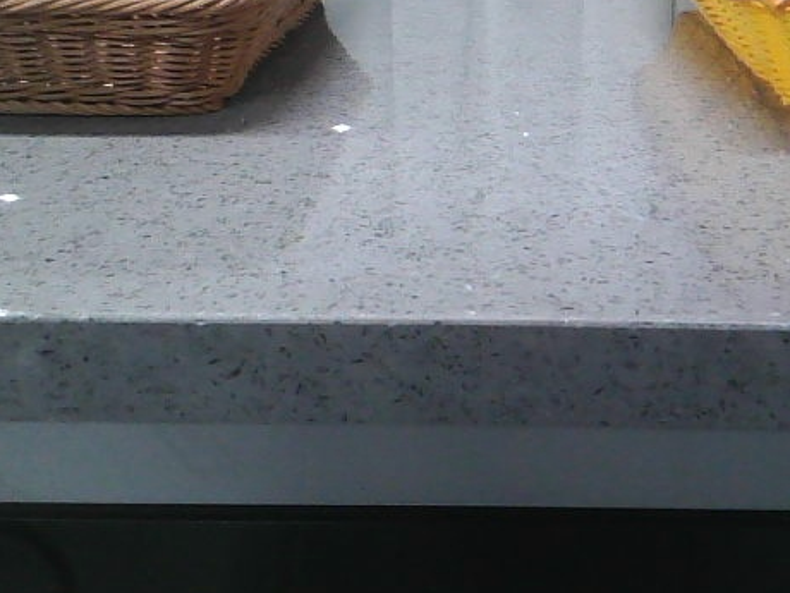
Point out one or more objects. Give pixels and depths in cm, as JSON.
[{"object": "brown wicker basket", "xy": [67, 7], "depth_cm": 35.1}]
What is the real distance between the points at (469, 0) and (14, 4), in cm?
56.2
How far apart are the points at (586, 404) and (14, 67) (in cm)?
30.1
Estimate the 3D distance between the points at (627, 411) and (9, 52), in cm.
31.1
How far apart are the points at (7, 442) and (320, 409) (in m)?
0.121
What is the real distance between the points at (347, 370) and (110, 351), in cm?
7.2
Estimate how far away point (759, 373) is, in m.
0.256
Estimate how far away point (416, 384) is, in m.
0.260
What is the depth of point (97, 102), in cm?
40.2
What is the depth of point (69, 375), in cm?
26.0
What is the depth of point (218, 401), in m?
0.264
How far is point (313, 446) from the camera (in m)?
0.294
